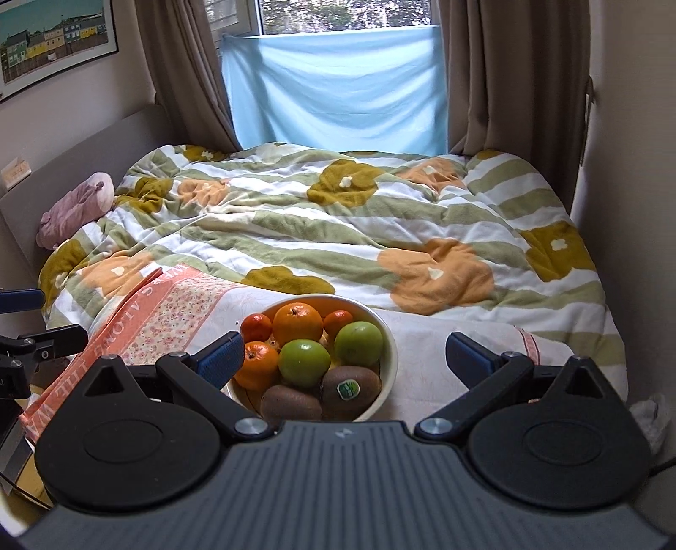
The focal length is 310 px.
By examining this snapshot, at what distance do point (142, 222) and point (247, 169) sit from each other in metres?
0.52

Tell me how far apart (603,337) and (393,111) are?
50.58 inches

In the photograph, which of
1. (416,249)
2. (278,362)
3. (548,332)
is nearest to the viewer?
(278,362)

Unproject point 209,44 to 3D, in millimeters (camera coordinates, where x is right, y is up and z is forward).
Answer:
(-668, 1087, 1219)

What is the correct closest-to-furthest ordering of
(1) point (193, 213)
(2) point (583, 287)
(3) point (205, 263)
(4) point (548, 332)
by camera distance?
(4) point (548, 332) < (2) point (583, 287) < (3) point (205, 263) < (1) point (193, 213)

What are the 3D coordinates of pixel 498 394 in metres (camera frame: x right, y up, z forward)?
(0.039, -0.033, 0.066)

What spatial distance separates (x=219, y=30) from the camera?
1.28m

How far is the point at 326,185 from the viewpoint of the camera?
1.05m

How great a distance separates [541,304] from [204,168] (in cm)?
138.5

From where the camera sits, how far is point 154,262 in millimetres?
900

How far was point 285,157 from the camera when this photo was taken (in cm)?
126.2

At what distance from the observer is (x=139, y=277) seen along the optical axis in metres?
0.83

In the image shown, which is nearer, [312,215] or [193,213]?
[312,215]

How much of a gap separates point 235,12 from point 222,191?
1.05 meters

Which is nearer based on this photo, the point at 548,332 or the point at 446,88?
the point at 548,332

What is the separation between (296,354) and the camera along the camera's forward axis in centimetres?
31.8

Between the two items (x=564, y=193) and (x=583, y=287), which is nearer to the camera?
(x=583, y=287)

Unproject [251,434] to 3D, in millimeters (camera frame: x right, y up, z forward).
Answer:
(-18, -35, 55)

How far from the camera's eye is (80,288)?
2.394 ft

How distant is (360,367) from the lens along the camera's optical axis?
0.32 m

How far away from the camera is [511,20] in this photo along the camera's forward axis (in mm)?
747

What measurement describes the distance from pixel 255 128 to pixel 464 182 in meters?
1.17

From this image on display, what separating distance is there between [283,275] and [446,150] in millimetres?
1031
